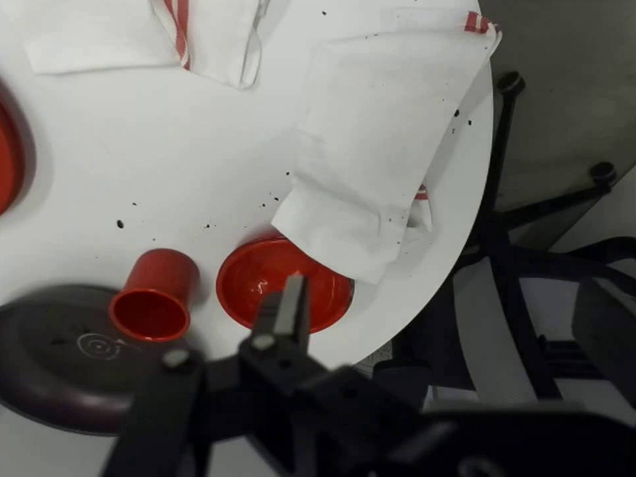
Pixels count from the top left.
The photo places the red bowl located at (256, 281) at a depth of 622 mm.
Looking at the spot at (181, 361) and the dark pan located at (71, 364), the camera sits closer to the spot at (181, 361).
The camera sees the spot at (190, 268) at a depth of 612 mm.
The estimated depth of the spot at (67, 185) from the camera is 558 mm.
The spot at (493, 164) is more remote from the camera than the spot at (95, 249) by 576 mm.
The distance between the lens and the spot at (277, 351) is 115 mm.
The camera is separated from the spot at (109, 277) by 645 mm.
